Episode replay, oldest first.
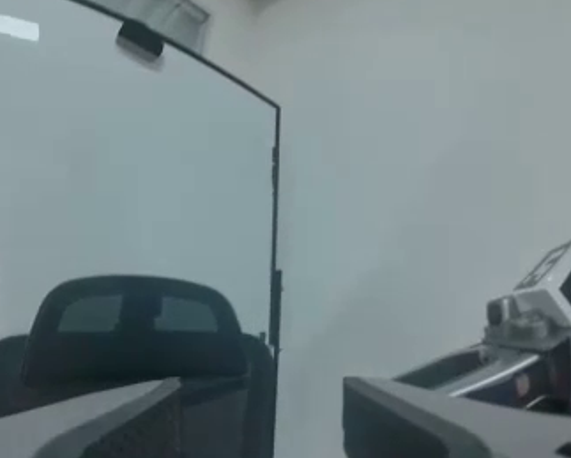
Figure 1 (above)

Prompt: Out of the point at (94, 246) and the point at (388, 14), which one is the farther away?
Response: The point at (388, 14), it's more distant.

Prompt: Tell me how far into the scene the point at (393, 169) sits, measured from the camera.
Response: The point at (393, 169) sits about 78.2 cm away.

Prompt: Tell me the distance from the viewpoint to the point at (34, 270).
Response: Its depth is about 34.6 cm.

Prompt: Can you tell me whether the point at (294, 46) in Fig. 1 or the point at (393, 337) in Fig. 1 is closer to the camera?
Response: The point at (393, 337) in Fig. 1.

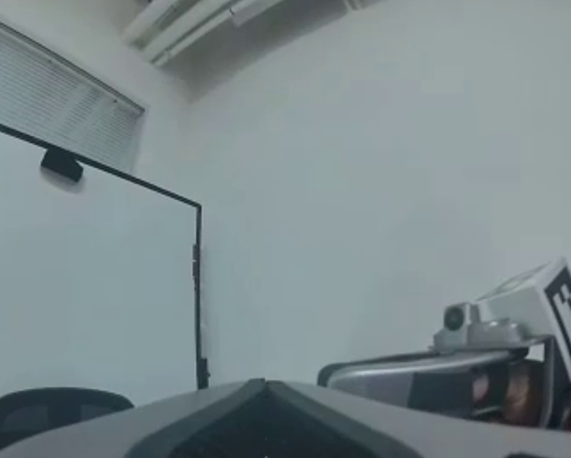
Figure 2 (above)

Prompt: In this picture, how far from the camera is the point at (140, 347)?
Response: Its depth is about 64.3 cm.

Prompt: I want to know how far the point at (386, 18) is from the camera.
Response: 98.8 cm or so.

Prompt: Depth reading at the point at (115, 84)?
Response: Estimated at 106.8 cm.

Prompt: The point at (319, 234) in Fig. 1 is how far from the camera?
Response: About 89.3 cm.

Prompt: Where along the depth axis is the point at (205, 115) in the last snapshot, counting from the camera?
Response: Roughly 138.5 cm from the viewpoint.

